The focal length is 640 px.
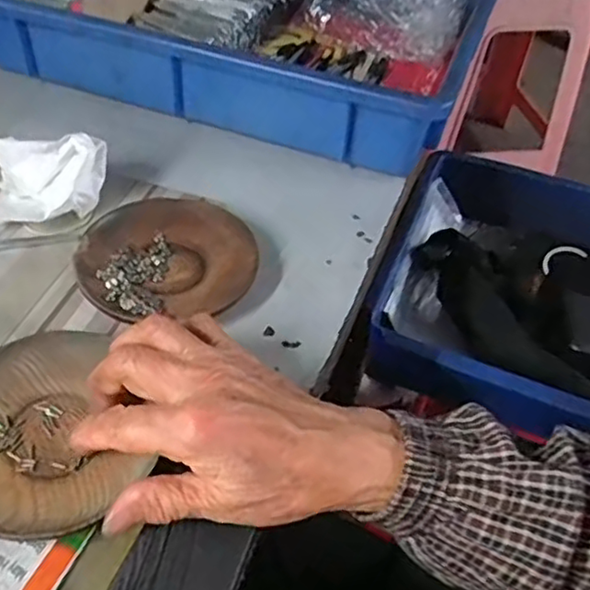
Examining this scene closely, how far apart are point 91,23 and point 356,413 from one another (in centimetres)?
38.6

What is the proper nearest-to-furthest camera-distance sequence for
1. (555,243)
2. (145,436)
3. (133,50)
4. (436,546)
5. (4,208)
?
1. (145,436)
2. (436,546)
3. (4,208)
4. (133,50)
5. (555,243)

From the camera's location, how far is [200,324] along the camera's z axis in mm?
332

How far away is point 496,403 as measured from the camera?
52.9 centimetres

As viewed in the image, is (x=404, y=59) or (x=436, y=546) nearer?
(x=436, y=546)

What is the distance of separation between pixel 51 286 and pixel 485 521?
0.921ft

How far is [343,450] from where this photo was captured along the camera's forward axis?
0.953ft

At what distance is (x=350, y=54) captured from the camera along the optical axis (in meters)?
0.653

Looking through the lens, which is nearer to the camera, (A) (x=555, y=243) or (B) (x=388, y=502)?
(B) (x=388, y=502)

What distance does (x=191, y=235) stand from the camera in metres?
0.444

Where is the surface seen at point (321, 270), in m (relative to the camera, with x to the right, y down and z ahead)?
(0.017, -0.017, 0.443)

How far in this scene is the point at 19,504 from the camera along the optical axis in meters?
0.298

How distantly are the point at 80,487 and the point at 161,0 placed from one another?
1.639 ft

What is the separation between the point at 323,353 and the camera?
391 millimetres

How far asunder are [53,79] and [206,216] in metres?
0.239

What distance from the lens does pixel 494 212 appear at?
0.723m

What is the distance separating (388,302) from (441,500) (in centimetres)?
31.8

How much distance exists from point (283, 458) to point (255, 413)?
0.075ft

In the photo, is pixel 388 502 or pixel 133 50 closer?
pixel 388 502

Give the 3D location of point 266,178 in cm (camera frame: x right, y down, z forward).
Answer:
(-2.3, -9.2, 50.6)

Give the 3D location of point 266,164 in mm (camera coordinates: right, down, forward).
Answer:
(-24, -106, 522)

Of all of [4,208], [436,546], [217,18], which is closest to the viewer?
[436,546]

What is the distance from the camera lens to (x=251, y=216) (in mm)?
474
